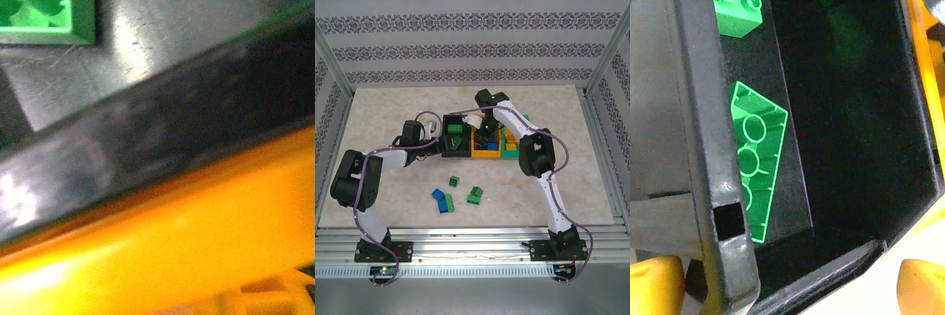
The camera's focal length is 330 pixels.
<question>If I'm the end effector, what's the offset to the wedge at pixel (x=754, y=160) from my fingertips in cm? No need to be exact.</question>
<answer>left by 2 cm / up by 0 cm / forward by 6 cm</answer>
